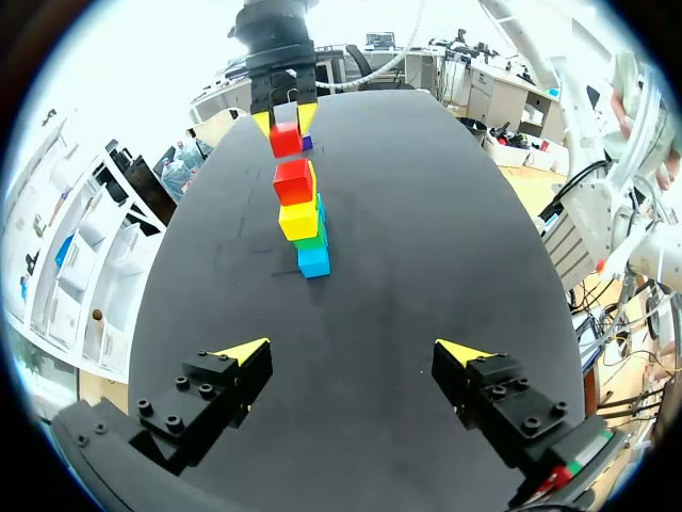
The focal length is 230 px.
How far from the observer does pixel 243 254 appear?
0.294 metres

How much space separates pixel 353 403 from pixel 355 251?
0.574 feet

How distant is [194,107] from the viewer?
1.789 meters

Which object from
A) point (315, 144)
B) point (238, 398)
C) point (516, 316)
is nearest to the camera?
point (238, 398)

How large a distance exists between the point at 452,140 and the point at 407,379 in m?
0.457

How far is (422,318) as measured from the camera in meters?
0.223

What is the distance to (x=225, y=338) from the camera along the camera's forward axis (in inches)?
9.10

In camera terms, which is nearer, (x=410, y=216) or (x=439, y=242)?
(x=439, y=242)

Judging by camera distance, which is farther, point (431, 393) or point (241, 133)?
point (241, 133)

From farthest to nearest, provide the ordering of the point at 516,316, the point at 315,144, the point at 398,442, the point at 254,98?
the point at 315,144 > the point at 516,316 > the point at 254,98 > the point at 398,442

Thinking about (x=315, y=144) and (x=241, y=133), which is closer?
(x=315, y=144)

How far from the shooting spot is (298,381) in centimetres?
20.2

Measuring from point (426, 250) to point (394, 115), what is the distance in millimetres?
411

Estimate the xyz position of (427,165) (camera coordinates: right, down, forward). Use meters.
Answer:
(0.134, -0.166, 0.352)

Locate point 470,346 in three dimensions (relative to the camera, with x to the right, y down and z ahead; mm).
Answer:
(125, 89, 199)

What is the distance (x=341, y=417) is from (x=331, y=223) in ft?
0.782

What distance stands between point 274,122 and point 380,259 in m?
0.207

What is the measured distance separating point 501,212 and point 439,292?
0.180 meters

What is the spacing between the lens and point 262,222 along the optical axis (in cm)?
32.2

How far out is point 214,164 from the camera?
0.458 m

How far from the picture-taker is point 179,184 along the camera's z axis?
151.7cm

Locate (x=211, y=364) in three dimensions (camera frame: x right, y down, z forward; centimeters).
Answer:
(-4.9, 3.6, 6.2)

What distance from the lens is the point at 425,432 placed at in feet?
0.527
